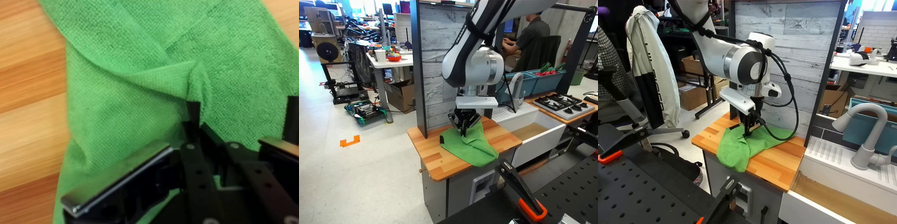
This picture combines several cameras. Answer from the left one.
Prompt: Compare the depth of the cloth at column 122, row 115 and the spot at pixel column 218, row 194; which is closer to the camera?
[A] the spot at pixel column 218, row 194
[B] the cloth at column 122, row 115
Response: A

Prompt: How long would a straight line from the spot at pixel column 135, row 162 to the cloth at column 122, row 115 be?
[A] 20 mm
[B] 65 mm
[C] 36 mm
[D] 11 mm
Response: B

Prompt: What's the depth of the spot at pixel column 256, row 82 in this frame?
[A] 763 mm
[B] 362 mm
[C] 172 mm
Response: C

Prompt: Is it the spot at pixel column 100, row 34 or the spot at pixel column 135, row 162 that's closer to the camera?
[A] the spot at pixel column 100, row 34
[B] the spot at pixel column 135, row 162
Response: B

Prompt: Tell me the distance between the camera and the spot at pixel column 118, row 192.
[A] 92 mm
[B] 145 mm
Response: A

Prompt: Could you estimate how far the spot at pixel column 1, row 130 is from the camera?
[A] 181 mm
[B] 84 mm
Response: A

